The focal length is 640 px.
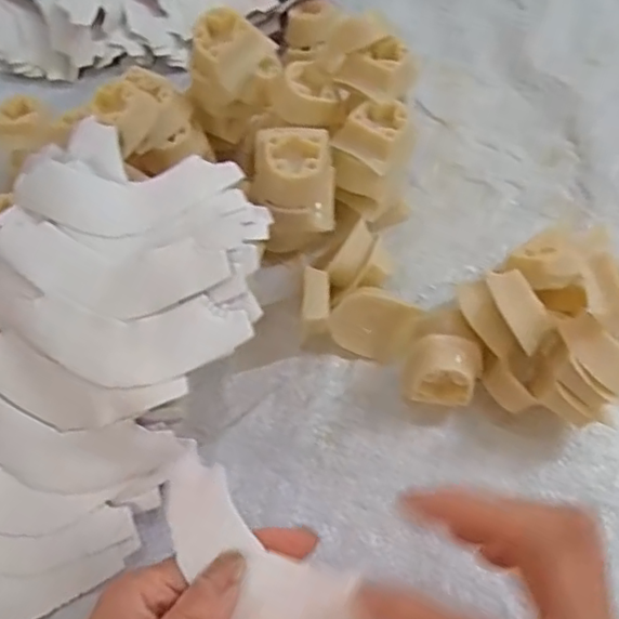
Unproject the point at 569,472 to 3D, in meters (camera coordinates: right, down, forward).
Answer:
(0.137, 0.086, 0.341)

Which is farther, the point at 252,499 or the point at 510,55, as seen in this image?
the point at 510,55

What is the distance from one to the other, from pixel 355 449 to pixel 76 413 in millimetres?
145

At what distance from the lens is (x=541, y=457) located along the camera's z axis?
1.128ft

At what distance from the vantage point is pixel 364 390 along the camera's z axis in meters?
0.36

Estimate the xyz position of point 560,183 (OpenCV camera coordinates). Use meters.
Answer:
(0.168, -0.084, 0.435)

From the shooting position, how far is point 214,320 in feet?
0.97

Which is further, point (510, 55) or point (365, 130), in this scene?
point (510, 55)

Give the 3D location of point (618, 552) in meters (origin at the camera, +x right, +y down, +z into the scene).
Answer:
(0.153, 0.121, 0.322)

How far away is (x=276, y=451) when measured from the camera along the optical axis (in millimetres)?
345

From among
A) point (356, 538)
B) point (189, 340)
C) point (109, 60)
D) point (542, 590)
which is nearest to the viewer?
point (542, 590)

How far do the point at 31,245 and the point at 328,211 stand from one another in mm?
153

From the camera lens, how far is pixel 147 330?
297 mm

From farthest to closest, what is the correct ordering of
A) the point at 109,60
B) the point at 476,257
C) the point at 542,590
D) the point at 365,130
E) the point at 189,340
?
the point at 109,60, the point at 476,257, the point at 365,130, the point at 189,340, the point at 542,590

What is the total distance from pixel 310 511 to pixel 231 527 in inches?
3.54

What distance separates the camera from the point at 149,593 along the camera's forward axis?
0.24 metres

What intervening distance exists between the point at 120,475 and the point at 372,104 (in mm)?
243

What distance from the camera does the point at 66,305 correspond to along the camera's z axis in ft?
1.00

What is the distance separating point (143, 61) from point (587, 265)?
349 millimetres

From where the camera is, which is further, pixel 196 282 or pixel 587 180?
pixel 587 180

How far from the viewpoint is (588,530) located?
0.690ft

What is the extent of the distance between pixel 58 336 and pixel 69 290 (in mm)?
22

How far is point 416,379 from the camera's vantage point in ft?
1.10
